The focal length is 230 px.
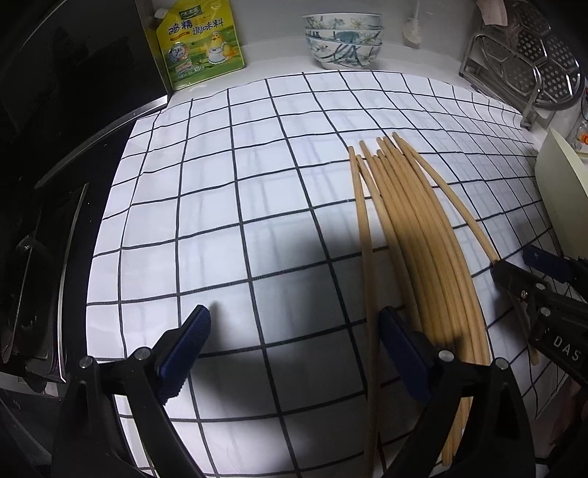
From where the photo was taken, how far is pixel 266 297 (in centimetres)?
12.2

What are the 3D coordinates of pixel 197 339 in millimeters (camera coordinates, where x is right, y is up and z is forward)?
(-44, -42, 90)

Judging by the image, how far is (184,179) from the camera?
0.163m

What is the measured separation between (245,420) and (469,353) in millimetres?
136

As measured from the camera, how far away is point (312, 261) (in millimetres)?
131

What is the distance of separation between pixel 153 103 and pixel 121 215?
23.1 centimetres

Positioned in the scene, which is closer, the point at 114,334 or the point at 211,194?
the point at 114,334

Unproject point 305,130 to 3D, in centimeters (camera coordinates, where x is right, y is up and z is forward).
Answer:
(1.1, 10.5, 18.4)

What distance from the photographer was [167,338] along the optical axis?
7.6cm

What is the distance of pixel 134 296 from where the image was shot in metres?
0.119

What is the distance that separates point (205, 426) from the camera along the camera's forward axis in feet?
0.288

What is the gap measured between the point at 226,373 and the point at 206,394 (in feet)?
0.061

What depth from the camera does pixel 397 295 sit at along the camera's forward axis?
11.9 centimetres

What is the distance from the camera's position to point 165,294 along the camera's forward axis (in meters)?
0.122

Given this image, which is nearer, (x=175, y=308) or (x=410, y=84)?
(x=175, y=308)

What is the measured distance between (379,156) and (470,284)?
0.122 metres
